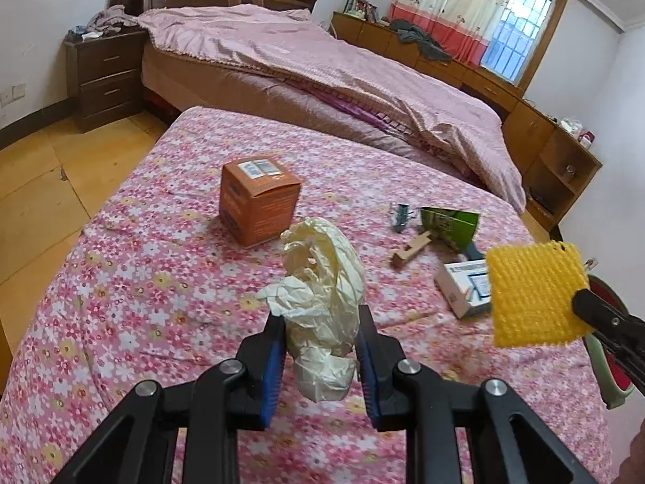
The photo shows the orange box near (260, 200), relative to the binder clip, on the left.
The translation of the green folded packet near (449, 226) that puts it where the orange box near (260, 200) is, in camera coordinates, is 167 mm left, 13 mm up and 85 mm back.
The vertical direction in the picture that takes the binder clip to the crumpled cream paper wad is down.
